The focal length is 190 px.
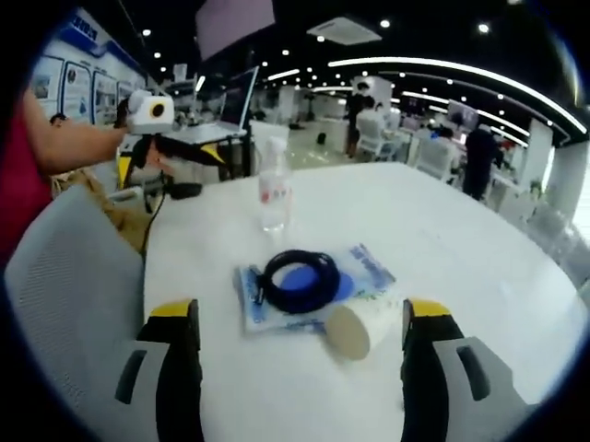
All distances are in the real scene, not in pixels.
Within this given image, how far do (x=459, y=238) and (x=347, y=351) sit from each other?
448 mm

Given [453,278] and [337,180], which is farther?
[337,180]

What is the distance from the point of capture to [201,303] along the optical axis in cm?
22.7

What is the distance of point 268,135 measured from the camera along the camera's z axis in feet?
6.466

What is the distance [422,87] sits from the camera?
3.488 metres

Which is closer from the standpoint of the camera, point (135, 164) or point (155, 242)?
point (135, 164)

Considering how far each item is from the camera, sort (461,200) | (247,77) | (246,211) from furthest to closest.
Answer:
(461,200), (247,77), (246,211)

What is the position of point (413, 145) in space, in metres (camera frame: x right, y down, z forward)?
(2.042, -1.297, 2.904)

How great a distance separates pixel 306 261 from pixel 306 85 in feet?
18.197

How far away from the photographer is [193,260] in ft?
0.969

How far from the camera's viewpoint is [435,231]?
1.366 ft

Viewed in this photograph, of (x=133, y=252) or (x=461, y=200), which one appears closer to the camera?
(x=133, y=252)

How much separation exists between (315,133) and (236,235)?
4.881 m

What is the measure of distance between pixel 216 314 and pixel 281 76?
560.9 cm

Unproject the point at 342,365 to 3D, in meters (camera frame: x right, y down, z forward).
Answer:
(0.049, 0.167, 0.170)

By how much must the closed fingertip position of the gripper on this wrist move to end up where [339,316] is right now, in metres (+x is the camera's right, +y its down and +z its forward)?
(0.031, 0.049, 0.057)

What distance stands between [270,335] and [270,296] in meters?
0.053

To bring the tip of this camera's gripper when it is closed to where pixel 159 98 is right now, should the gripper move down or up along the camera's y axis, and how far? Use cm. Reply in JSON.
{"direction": "up", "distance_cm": 24.2}

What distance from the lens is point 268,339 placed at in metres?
0.197

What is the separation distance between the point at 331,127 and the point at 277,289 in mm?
4813

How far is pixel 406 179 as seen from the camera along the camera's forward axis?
767 mm

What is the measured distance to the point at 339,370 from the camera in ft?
0.539

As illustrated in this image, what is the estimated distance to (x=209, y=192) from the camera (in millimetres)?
517

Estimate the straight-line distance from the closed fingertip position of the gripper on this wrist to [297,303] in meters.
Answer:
0.115

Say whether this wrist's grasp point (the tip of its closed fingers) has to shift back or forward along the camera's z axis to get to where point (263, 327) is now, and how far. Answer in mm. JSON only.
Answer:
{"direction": "forward", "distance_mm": 71}

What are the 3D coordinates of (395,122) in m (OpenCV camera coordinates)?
(1.870, -1.831, 3.142)

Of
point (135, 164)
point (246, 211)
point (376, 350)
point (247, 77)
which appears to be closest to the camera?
point (376, 350)
